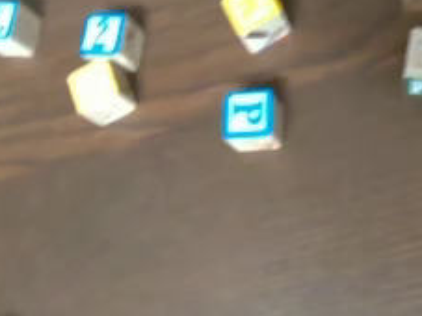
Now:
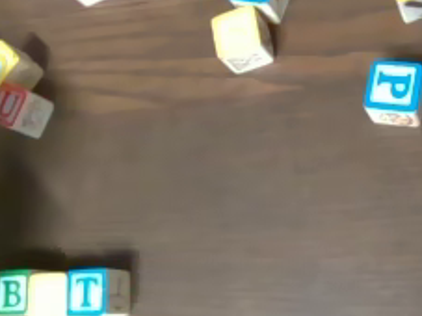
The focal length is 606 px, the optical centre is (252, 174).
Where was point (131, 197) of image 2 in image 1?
[15, 266]
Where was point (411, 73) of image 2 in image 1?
[263, 99]
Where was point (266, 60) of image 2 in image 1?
[128, 108]
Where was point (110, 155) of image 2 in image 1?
out of view
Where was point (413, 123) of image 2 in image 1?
[274, 146]
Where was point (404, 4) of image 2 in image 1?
[247, 36]
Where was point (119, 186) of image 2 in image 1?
[2, 257]
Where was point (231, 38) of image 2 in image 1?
[89, 92]
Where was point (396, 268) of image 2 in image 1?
[282, 286]
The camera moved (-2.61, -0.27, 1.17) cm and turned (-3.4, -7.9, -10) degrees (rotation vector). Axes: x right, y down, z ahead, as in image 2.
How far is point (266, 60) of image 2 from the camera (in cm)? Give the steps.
Match in image 1: (128, 108)
Lens distortion: small
With the camera's turn undone = (128, 108) rotated by (3.4, 7.9, 10) degrees = (228, 60)
Parallax in x = 228 - 266 = -38 px
Pixels from centre = 228 - 252 = -24 px
Depth = (focal length * move right - pixels from centre * move ahead) / parallax = (606 * (-2.61) - (-24) * 1.17) / (-38) = (-1581.66 - (-28.08)) / (-38) = -1553.58 / (-38) = 40.9 cm
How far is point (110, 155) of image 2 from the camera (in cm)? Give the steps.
Match in image 1: out of view, so can't triangulate
Depth ≈ 43.8 cm
